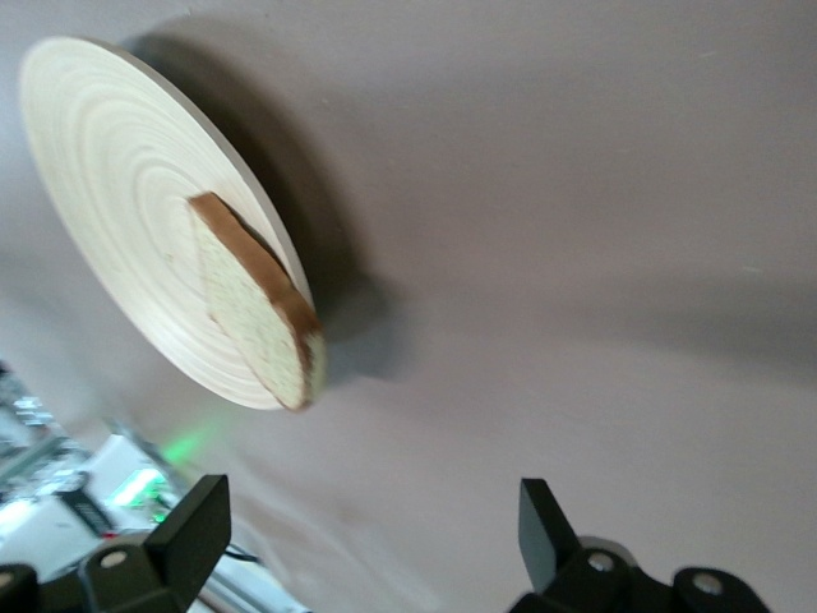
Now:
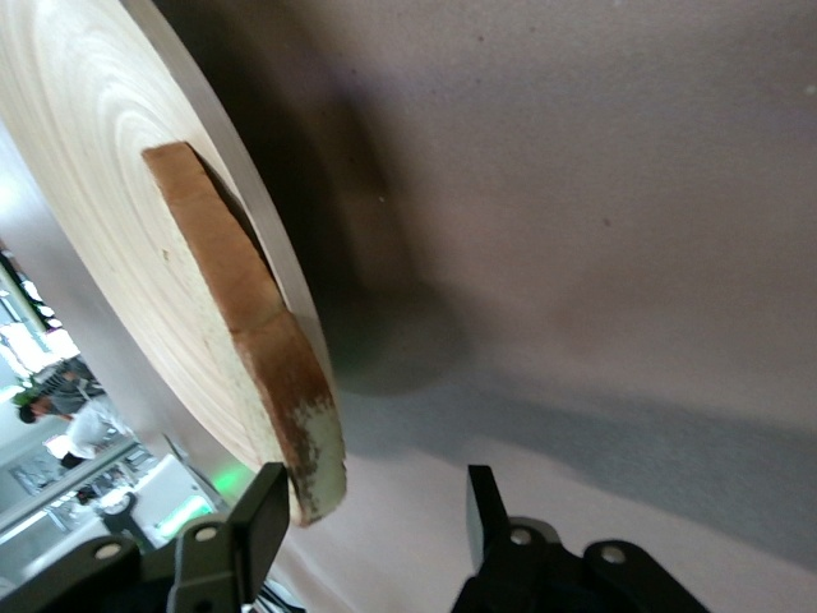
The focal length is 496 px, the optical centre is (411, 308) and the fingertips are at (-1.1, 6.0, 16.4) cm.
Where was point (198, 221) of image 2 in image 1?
[236, 242]
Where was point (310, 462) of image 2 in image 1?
[312, 365]
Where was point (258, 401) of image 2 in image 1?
[286, 335]
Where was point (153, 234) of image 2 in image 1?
[160, 243]
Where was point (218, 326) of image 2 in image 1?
[251, 299]
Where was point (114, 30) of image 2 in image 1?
[158, 118]
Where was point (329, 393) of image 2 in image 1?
[319, 329]
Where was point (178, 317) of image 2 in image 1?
[174, 302]
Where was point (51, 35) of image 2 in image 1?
[103, 117]
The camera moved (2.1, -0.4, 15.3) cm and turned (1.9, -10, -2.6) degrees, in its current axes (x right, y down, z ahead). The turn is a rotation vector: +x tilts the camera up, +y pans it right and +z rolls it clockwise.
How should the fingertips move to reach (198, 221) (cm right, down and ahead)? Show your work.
In image 1: (236, 242)
Lens distortion: small
With the camera's turn undone = (236, 242) rotated by (-1.9, 10, 2.6) degrees = (332, 256)
Shift in x = 332 - 198 = 134 px
Pixels from centre = 332 - 411 = -79 px
Depth = (focal length * move right - pixels from centre * move ahead) / shift = (496 * 2.1 - (-79) * 15.3) / 134 = (1041.6 - (-1208.7)) / 134 = 2250.3 / 134 = 16.8 cm
Right of the camera = (x - centre x) * depth / focal length = (198 - 411) * 16.8 / 496 = -7.2 cm
Down from the camera = (y - centre y) * depth / focal length = (221 - 308) * 16.8 / 496 = -2.9 cm
From the fingertips = (right, down, depth) - fingertips = (-7.2, -2.9, 16.8) - (-1.1, 6.0, 16.4) = (-6.1, -8.9, 0.4) cm
Between the fingers? no
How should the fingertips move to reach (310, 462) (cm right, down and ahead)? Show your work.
In image 1: (312, 365)
Lens distortion: small
With the camera's turn undone = (312, 365) rotated by (-1.9, 10, 2.6) degrees = (397, 378)
Shift in x = 397 - 310 = 87 px
Pixels from centre = 397 - 411 = -14 px
Depth = (focal length * move right - pixels from centre * move ahead) / shift = (496 * 2.1 - (-14) * 15.3) / 87 = (1041.6 - (-214.2)) / 87 = 1255.8 / 87 = 14.4 cm
Right of the camera = (x - centre x) * depth / focal length = (310 - 411) * 14.4 / 496 = -2.9 cm
Down from the camera = (y - centre y) * depth / focal length = (462 - 308) * 14.4 / 496 = 4.5 cm
From the fingertips = (right, down, depth) - fingertips = (-2.9, 4.5, 14.4) - (-1.1, 6.0, 16.4) = (-1.8, -1.5, -2.0) cm
Between the fingers? maybe
